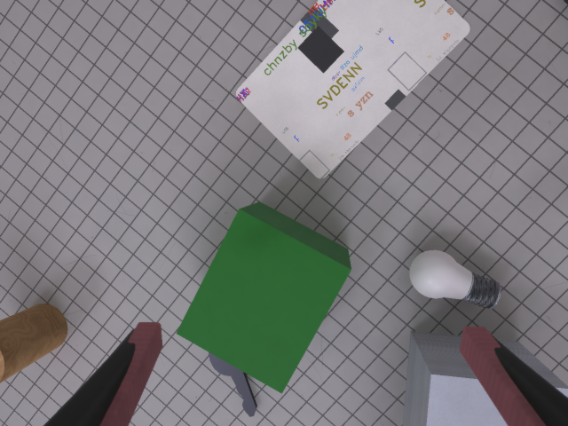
deeper of pixel (492, 169) and pixel (166, 377): pixel (166, 377)
the block seen at (265, 294) depth estimate (inches): 5.7
3D dist the card seen at (347, 73) to the key seen at (238, 381) (inches): 5.7
the cylinder seen at (29, 337) observed depth (inches): 7.0
the card seen at (347, 73) camera distance (inches): 6.8
closer: the key seen at (238, 381) or the bulb seen at (452, 280): bulb
pixel (358, 125) depth estimate (inches): 6.8
